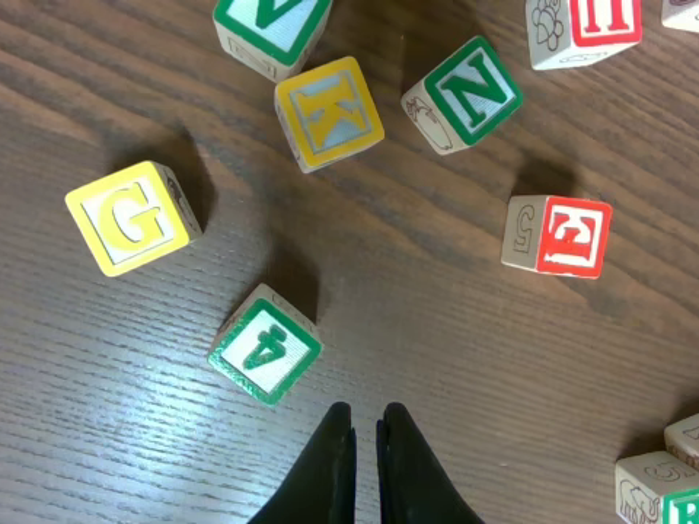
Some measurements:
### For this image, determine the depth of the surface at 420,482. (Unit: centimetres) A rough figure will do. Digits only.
6

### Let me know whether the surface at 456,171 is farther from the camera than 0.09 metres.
yes

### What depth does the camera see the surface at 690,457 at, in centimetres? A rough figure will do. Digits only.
22

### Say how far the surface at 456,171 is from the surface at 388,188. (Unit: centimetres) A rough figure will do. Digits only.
3

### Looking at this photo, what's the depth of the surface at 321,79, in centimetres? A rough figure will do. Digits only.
16

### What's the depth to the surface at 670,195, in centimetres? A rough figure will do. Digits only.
22

